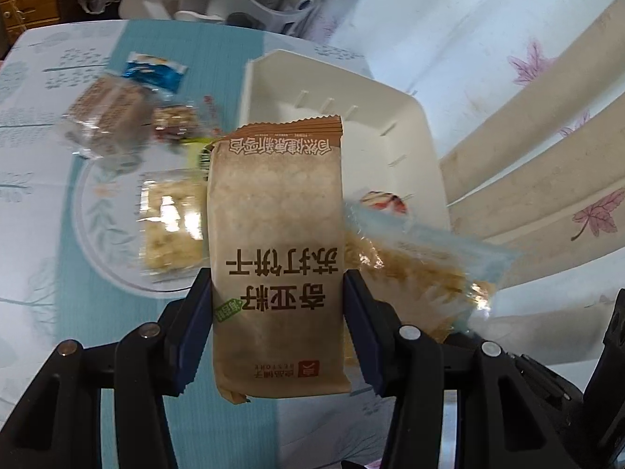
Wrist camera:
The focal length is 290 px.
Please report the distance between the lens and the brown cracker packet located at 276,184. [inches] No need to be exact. Looking through the camera, the brown cracker packet located at 276,184 is about 5 inches away.
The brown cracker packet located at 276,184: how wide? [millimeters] The estimated width of the brown cracker packet located at 276,184 is 52 millimeters.
